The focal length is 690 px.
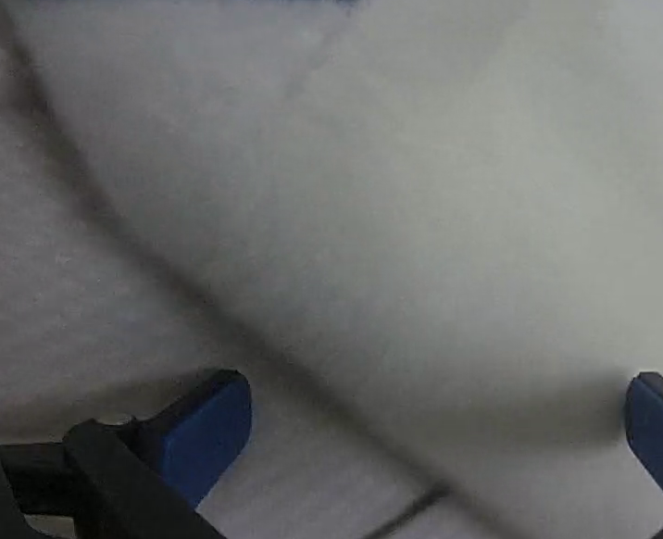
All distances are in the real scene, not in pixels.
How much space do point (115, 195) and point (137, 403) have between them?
43 mm

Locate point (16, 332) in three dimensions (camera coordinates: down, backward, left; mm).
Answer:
(13, -129, 64)

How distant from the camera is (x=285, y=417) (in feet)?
0.509

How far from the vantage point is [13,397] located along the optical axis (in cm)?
12.7

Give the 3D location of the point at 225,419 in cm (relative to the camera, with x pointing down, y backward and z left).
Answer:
(2.8, -12.8, 2.0)

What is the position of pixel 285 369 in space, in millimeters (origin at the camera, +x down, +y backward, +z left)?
(23, -158, 11)

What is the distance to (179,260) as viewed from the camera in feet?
0.487

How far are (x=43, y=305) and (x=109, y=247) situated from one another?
0.019 m

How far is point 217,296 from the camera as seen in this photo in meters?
0.152

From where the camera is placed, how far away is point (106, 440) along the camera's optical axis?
9.6cm

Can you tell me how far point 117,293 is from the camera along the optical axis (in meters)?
0.140

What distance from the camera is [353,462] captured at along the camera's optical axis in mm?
162

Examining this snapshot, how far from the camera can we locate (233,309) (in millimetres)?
153

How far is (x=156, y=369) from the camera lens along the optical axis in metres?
0.142
